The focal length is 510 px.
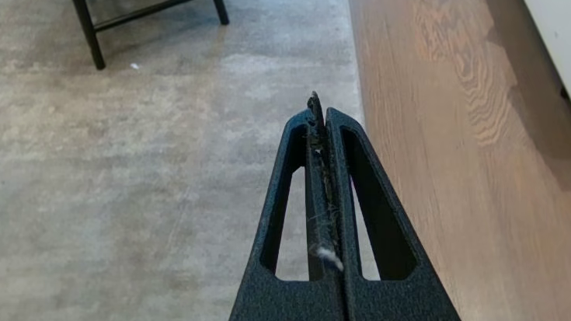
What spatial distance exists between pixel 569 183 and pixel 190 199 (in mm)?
885

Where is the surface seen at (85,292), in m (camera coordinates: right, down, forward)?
(-0.430, 0.284, 1.078)

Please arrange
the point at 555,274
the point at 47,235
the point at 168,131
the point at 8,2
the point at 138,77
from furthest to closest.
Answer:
the point at 8,2, the point at 138,77, the point at 168,131, the point at 47,235, the point at 555,274

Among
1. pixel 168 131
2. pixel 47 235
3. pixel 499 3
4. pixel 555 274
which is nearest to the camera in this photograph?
pixel 555 274

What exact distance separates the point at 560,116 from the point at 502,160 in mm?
221

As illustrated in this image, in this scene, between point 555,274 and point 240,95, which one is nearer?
point 555,274

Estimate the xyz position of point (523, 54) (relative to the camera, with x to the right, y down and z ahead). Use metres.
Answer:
(0.667, -0.299, 1.412)

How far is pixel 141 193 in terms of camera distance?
121.1cm

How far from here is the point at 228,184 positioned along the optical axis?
3.976 feet

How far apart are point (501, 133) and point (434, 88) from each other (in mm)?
207

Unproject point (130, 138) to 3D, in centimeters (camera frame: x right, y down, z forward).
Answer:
(-40.3, -5.6, 130.5)

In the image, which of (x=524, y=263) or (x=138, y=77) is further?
(x=138, y=77)

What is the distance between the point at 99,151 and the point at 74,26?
1.708 ft

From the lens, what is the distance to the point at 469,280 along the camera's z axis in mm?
1050

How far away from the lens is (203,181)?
4.008 feet

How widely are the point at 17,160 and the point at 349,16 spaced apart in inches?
40.24

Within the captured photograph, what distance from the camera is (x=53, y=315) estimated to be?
1.055m

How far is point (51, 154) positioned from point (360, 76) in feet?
2.778

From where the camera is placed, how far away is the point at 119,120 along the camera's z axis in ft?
4.413

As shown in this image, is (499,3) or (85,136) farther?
(499,3)

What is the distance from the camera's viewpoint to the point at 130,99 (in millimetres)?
1383

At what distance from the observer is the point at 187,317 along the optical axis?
1036 millimetres

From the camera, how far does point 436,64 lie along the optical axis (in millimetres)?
1403
